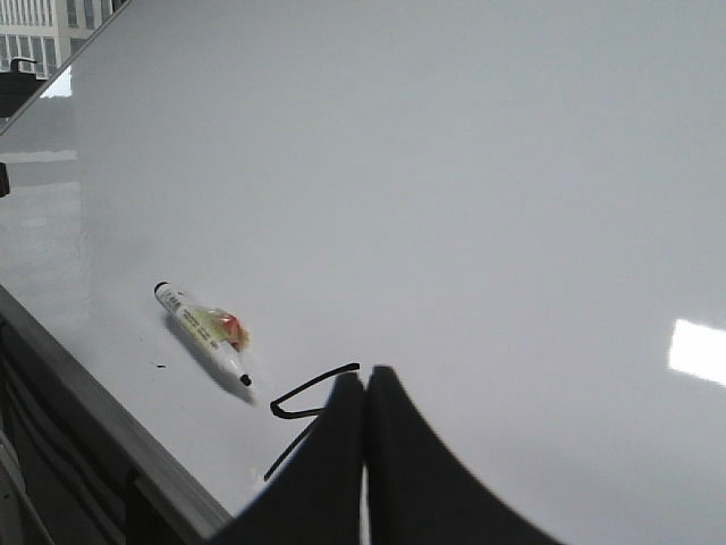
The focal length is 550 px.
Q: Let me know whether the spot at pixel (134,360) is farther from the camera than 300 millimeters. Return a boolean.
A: true
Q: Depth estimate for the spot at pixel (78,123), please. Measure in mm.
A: 694
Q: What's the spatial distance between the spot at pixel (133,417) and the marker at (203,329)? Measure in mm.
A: 83
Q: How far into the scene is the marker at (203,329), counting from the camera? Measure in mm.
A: 376
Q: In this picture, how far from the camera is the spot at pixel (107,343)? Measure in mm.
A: 446
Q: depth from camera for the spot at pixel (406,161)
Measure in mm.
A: 420
